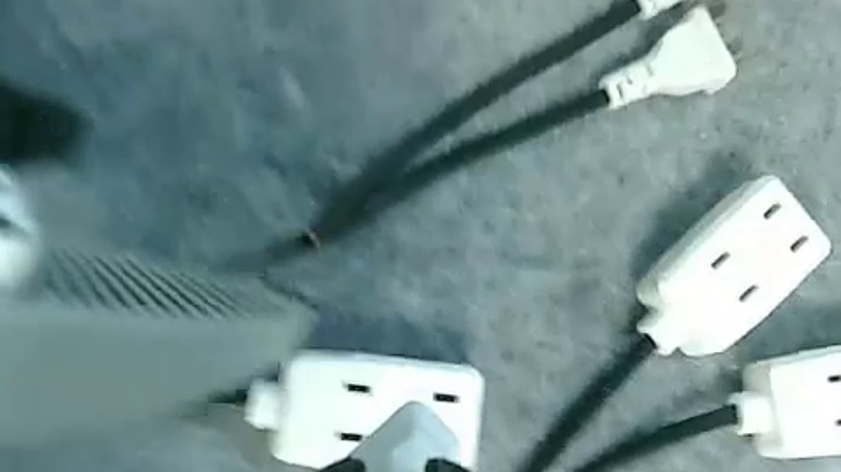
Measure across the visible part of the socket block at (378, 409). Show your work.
Real span ~ 6.1 cm
Endpoints: (243, 409), (482, 409)
Span in pixels = 482 - 243 = 239 px
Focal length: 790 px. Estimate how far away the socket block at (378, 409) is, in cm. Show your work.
Depth = focal length * real span / span in pixels = 790 * 6.1 / 239 = 20.2 cm
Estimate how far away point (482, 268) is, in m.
0.229
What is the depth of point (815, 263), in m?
0.229
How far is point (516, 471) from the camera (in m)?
0.222
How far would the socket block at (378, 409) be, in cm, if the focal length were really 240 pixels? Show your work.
Depth = focal length * real span / span in pixels = 240 * 6.1 / 239 = 6.1 cm
